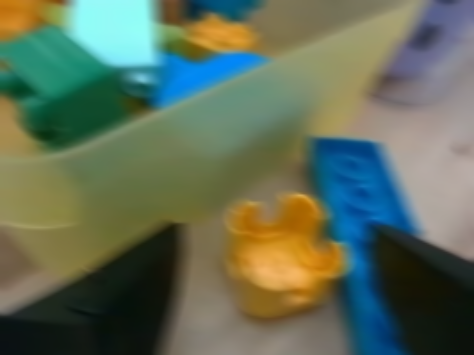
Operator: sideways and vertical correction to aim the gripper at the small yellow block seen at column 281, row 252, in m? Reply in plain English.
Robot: 0.002m right and 0.012m down to line up with the small yellow block seen at column 281, row 252.
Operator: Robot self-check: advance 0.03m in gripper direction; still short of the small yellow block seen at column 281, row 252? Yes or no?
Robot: No
